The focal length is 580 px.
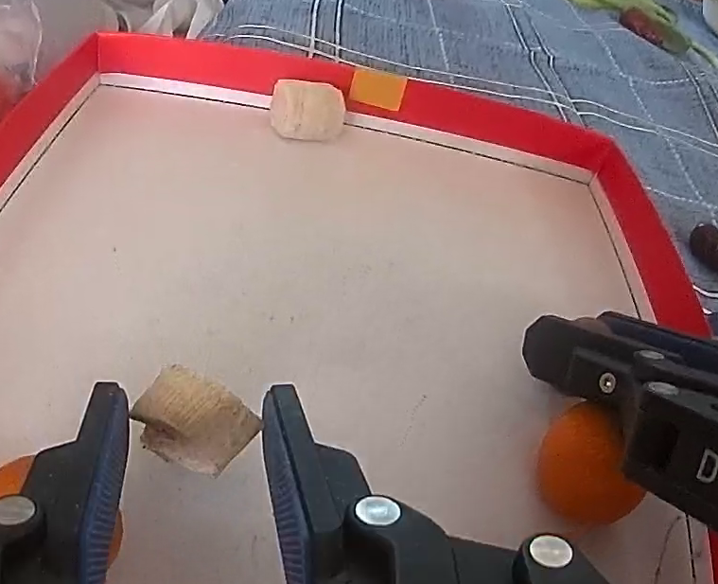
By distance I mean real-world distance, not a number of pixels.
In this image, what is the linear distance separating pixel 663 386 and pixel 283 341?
105 millimetres

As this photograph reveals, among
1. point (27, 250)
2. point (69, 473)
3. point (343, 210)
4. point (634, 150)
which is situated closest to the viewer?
point (69, 473)

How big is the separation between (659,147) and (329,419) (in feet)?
0.960

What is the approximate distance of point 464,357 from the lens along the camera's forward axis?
18.2 centimetres

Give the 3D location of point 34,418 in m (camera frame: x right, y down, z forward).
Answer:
(-0.080, 0.034, 0.129)

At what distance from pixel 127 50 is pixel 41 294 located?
0.136 meters

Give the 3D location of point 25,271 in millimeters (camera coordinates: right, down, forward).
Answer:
(-102, -5, 158)

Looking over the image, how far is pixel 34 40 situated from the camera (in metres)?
0.532

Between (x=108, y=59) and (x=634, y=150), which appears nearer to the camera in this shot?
(x=108, y=59)

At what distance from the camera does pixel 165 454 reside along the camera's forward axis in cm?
11.7

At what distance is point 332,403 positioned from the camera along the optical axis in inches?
6.24

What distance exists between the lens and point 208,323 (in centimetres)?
16.5

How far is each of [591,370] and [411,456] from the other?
0.053 metres

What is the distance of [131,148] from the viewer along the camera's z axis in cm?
21.1

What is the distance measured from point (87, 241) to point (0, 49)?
0.529 metres

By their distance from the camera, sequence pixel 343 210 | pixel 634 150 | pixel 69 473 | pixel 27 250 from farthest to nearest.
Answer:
pixel 634 150 → pixel 343 210 → pixel 27 250 → pixel 69 473

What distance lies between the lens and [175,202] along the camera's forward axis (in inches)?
7.75

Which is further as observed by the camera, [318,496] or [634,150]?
[634,150]

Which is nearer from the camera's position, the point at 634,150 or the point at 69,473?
the point at 69,473

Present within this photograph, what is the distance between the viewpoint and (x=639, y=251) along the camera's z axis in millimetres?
233

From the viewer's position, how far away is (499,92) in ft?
1.077

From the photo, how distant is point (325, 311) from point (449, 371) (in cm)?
4.3

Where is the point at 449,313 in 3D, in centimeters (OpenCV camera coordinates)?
(3.1, 0.7, 19.4)
